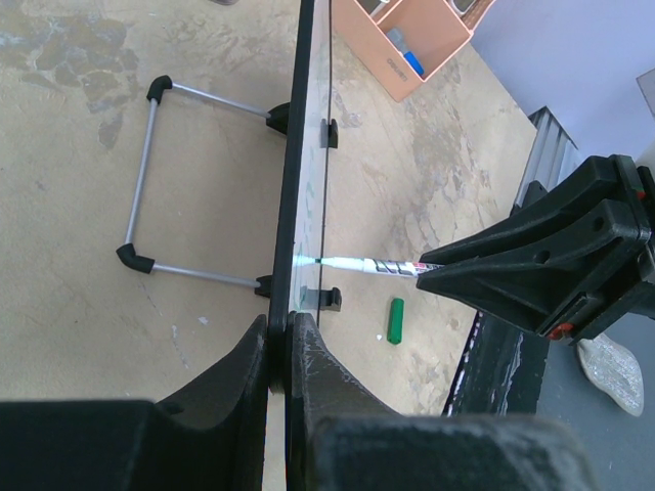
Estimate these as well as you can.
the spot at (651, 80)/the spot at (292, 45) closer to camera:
The spot at (651, 80).
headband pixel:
Not in frame.
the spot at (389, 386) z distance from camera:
0.387 m.
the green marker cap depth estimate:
0.408 m.
